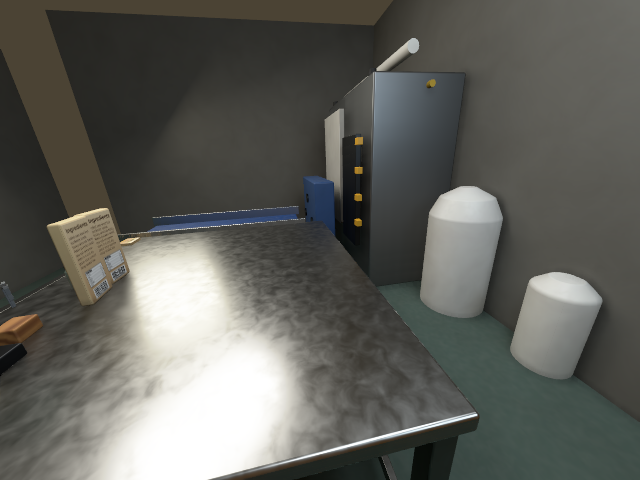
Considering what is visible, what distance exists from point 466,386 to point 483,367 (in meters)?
0.23

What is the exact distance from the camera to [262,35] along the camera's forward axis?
3.37m

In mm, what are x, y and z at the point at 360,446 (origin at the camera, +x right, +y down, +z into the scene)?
(87, 445, 511)

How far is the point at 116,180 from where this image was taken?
359.8cm

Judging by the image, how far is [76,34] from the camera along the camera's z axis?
3.01m

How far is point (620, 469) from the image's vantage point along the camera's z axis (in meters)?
1.05

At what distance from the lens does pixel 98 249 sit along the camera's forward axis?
3.841 ft

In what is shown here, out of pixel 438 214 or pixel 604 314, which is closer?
pixel 604 314

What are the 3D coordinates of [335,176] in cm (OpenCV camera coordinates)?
(19.8, -81.1, 302.6)

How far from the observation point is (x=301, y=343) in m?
0.80

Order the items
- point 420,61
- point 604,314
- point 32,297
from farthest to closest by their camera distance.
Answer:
point 420,61 → point 604,314 → point 32,297

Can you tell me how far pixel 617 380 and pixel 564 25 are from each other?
2.01m

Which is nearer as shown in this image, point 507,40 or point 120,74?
point 507,40

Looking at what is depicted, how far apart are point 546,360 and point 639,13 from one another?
1.82 m

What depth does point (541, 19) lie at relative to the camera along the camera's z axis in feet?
4.81

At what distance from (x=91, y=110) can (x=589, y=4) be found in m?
5.04

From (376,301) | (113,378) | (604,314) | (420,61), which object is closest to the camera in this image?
(113,378)

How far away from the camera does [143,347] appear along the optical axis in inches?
31.85

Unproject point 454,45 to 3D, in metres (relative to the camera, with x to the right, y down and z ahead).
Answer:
(1.215, -1.757, 2.141)

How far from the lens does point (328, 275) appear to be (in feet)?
4.06

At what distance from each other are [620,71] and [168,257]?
2.69 m

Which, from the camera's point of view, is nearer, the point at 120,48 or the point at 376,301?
the point at 376,301

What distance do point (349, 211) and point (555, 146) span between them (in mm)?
1620
